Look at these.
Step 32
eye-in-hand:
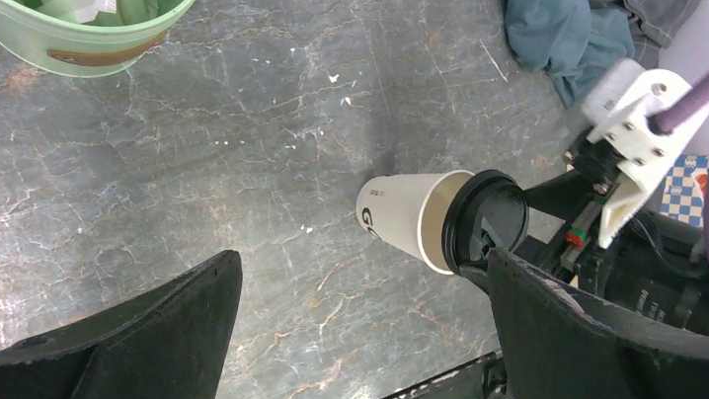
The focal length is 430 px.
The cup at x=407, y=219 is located 20.2 centimeters from the end effector's fingertips.
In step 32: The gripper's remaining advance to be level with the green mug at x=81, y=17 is 8.1 centimeters.
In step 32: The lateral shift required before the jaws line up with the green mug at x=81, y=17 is 10.9 centimeters to the left.
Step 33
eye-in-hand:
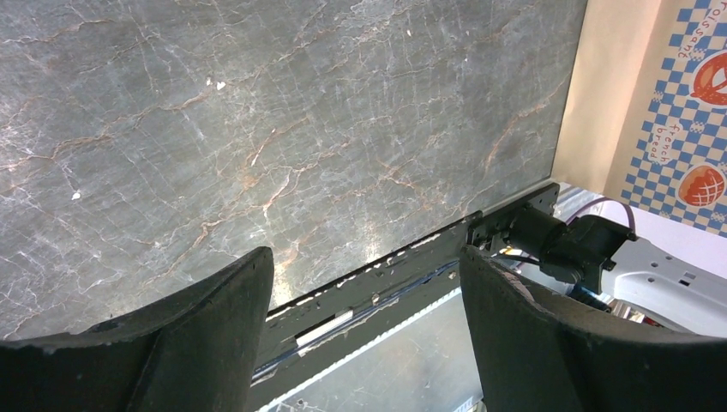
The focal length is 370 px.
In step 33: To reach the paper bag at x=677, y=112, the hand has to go right.
